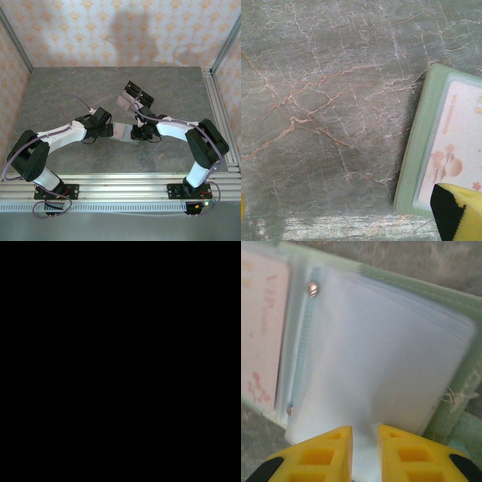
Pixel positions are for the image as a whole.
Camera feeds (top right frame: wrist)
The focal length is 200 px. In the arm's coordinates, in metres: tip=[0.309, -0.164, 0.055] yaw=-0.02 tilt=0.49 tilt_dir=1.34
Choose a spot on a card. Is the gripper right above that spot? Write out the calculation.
Card: at (464, 145)
Where the gripper would land: (329, 172)
Error right in the picture ≈ 0.093 m
Error up in the picture ≈ 0.017 m
Picture right, in the arm's axes = (cos(yaw), sin(yaw)) = (cos(-0.02), sin(-0.02)) = (1.000, -0.020)
Picture up, in the arm's axes = (-sin(yaw), cos(yaw)) = (0.020, 1.000)
Move = error right × picture right + error up × picture up = 0.093 × (1.000, -0.020) + 0.017 × (0.020, 1.000) = (0.093, 0.015) m
New position = tip + move = (0.309, -0.164) + (0.093, 0.015) = (0.402, -0.149) m
Distance to move = √(0.093² + 0.015²) = 0.094 m
Lined up (within 0.02 m)? 0.094 ≥ 0.02, so no
